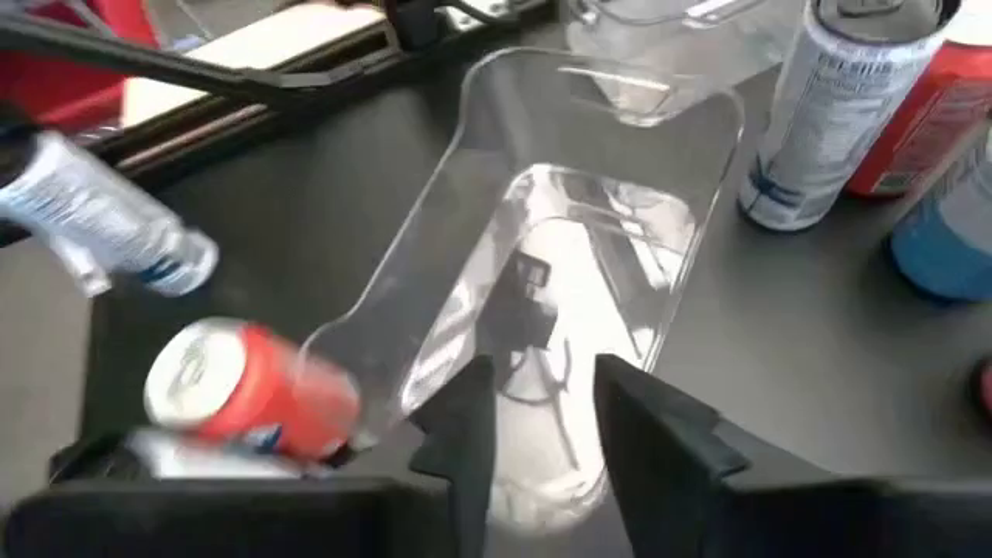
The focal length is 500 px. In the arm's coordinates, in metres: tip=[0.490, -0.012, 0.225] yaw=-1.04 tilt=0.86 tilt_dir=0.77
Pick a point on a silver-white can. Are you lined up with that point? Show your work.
Silver-white can: at (865, 45)
Spot straight below the gripper: (613, 475)
Gap right in the image ≈ 0.128 m
Gap up in the image ≈ 0.151 m
Image right, in the arm's axes = (cos(yaw), sin(yaw)) = (cos(-1.04), sin(-1.04)) = (0.506, -0.862)
Image up, in the arm's axes = (-sin(yaw), cos(yaw)) = (0.862, 0.506)
Move = gap right × image right + gap up × image up = 0.128 × (0.506, -0.862) + 0.151 × (0.862, 0.506) = (0.195, -0.034) m
Target = tip + move = (0.490, -0.012) + (0.195, -0.034) = (0.685, -0.046) m
Distance to move = √(0.195² + (-0.034)²) = 0.198 m
Lined up (within 0.02 m)? 0.198 ≥ 0.02, so no
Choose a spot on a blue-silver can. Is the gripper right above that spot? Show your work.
Blue-silver can: at (941, 234)
Spot straight below the gripper: (613, 475)
Gap right in the image ≈ 0.188 m
Gap up in the image ≈ 0.113 m
Image right, in the arm's axes = (cos(yaw), sin(yaw)) = (cos(-1.04), sin(-1.04)) = (0.506, -0.862)
Image up, in the arm's axes = (-sin(yaw), cos(yaw)) = (0.862, 0.506)
Move = gap right × image right + gap up × image up = 0.188 × (0.506, -0.862) + 0.113 × (0.862, 0.506) = (0.193, -0.105) m
Target = tip + move = (0.490, -0.012) + (0.193, -0.105) = (0.683, -0.117) m
Distance to move = √(0.193² + (-0.105)²) = 0.220 m
Lined up (within 0.02 m)? 0.220 ≥ 0.02, so no
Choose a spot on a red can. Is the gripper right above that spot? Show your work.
Red can: at (233, 385)
Spot straight below the gripper: (613, 475)
Gap right in the image ≈ -0.174 m
Gap up in the image ≈ 0.033 m
Image right, in the arm's axes = (cos(yaw), sin(yaw)) = (cos(-1.04), sin(-1.04)) = (0.506, -0.862)
Image up, in the arm's axes = (-sin(yaw), cos(yaw)) = (0.862, 0.506)
Move = gap right × image right + gap up × image up = -0.174 × (0.506, -0.862) + 0.033 × (0.862, 0.506) = (-0.060, 0.167) m
Target = tip + move = (0.490, -0.012) + (-0.060, 0.167) = (0.430, 0.155) m
Distance to move = √((-0.060)² + 0.167²) = 0.177 m
Lined up (within 0.02 m)? 0.177 ≥ 0.02, so no
